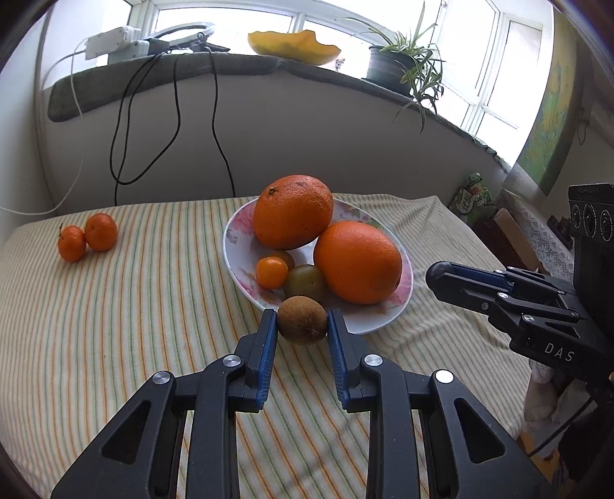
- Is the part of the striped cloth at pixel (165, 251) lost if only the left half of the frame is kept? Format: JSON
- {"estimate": "no"}
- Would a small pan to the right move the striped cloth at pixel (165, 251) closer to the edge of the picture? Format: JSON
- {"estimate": "yes"}
